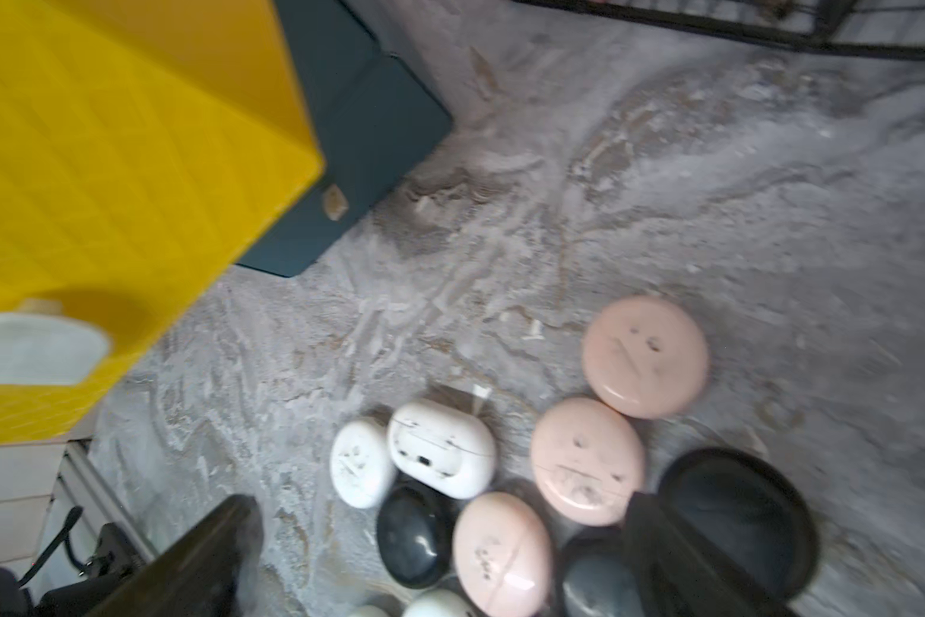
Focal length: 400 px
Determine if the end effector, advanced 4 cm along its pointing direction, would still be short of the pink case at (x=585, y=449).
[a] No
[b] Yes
b

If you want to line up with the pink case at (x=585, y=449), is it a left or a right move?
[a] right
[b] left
a

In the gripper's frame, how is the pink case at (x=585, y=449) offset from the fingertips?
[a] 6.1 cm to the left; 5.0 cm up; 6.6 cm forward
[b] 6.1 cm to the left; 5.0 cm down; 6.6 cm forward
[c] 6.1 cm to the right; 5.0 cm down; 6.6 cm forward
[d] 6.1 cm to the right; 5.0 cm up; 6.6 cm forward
c

